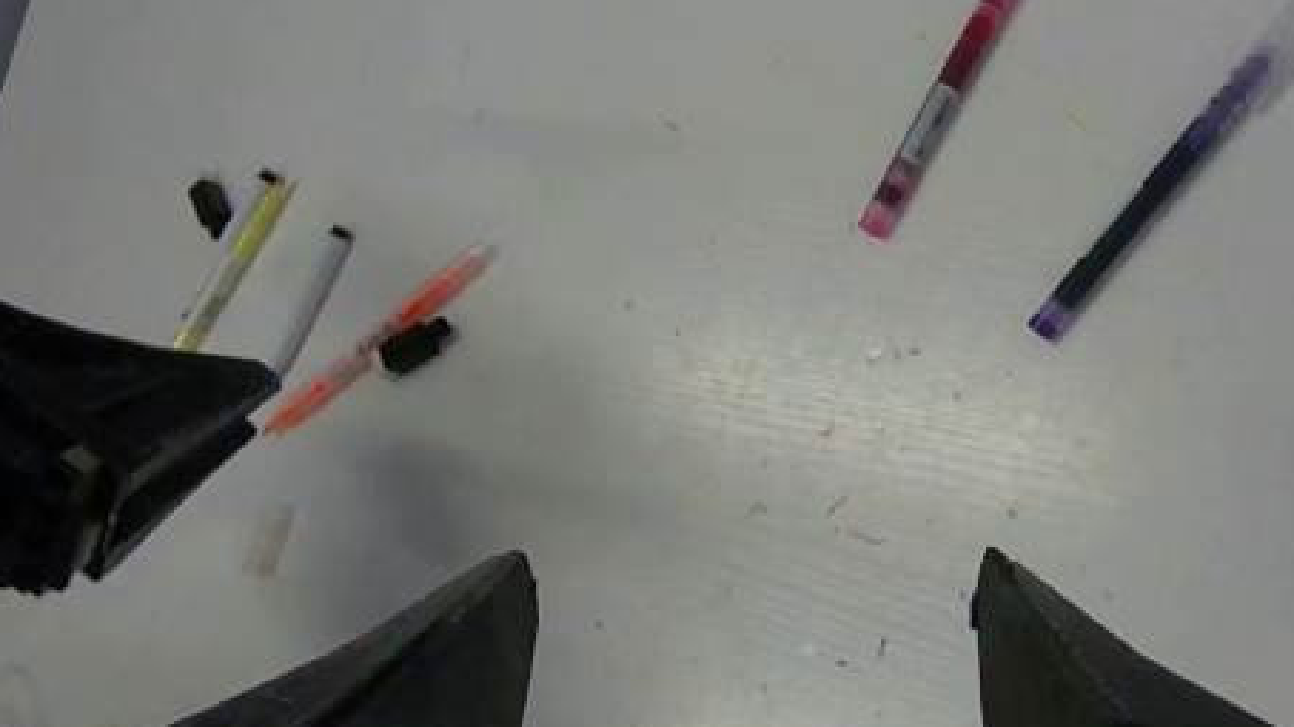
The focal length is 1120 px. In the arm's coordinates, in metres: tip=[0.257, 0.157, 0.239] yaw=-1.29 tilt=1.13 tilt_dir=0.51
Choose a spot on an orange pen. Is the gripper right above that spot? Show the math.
Orange pen: pixel (434, 295)
Where the gripper would land: (1103, 639)
Error right in the image ≈ -0.278 m
Error up in the image ≈ 0.151 m
Image right, in the arm's axes = (cos(yaw), sin(yaw)) = (cos(-1.29), sin(-1.29)) = (0.277, -0.961)
Image up, in the arm's axes = (-sin(yaw), cos(yaw)) = (0.961, 0.277)
Move = error right × image right + error up × image up = -0.278 × (0.277, -0.961) + 0.151 × (0.961, 0.277) = (0.068, 0.309) m
Goal = tip + move = (0.257, 0.157) + (0.068, 0.309) = (0.325, 0.466) m
Distance to move = √(0.068² + 0.309²) = 0.316 m
Lined up (within 0.02 m)? 0.316 ≥ 0.02, so no
